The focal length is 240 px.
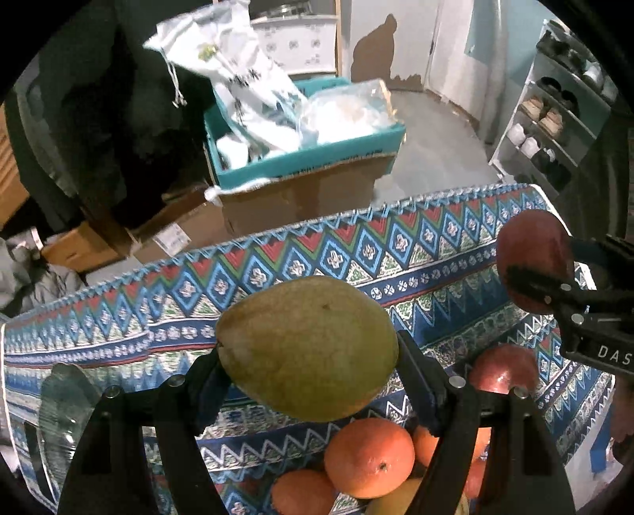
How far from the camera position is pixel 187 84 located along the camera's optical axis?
283 millimetres

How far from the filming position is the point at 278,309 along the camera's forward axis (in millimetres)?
77

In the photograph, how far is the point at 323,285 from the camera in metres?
0.087

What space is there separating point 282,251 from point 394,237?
0.111 meters

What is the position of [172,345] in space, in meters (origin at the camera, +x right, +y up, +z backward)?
(-0.121, -0.066, -0.172)

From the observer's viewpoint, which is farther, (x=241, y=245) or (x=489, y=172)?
(x=489, y=172)

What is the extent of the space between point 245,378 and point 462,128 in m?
1.598

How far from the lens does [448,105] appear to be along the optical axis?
120.1cm

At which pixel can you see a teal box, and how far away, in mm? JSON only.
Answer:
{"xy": [317, 155], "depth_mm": 359}

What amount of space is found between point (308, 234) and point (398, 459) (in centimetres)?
20.5

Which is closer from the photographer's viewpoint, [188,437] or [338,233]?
[188,437]

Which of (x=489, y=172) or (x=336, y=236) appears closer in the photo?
(x=336, y=236)

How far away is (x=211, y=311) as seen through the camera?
204 millimetres

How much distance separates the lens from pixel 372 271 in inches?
9.02

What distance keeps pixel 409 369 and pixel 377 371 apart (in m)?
0.014

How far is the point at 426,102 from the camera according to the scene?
1214 millimetres

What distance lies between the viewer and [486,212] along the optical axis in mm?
252

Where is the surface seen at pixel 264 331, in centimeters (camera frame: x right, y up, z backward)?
(-1.6, -2.0, -7.4)
